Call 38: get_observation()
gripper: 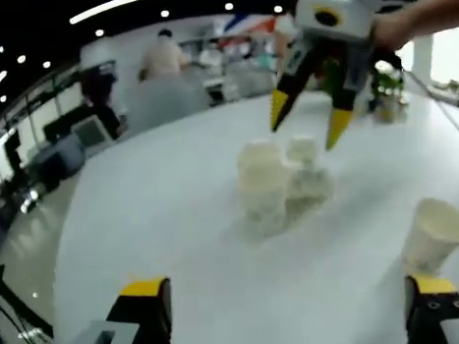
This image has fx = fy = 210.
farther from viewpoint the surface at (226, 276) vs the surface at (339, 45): The surface at (226, 276)
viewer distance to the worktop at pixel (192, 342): 6.8 in
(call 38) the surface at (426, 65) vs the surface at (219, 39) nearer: The surface at (426, 65)
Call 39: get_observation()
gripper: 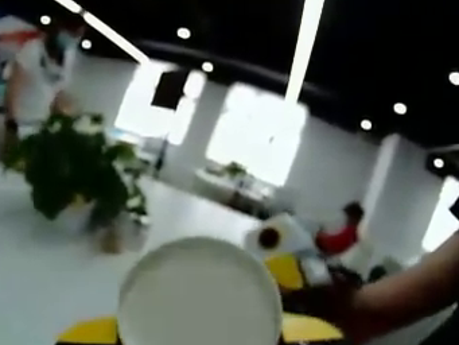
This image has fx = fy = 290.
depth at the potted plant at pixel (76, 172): 23.7 in
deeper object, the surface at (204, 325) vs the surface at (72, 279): The surface at (72, 279)
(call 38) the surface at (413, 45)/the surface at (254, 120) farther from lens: The surface at (413, 45)
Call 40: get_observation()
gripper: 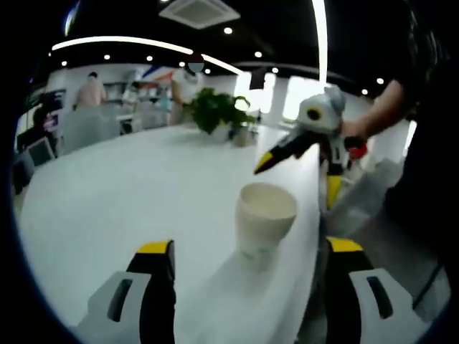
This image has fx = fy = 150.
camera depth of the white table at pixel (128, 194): 11.5 in
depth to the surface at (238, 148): 30.3 in
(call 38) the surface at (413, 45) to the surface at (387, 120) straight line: 181.4 in
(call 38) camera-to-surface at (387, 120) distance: 24.1 in
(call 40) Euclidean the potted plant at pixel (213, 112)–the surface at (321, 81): 192.5 in
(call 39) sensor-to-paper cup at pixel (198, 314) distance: 3.3 in
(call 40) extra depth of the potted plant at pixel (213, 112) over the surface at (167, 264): 24.7 in
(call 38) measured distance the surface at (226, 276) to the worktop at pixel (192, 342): 3.9 in
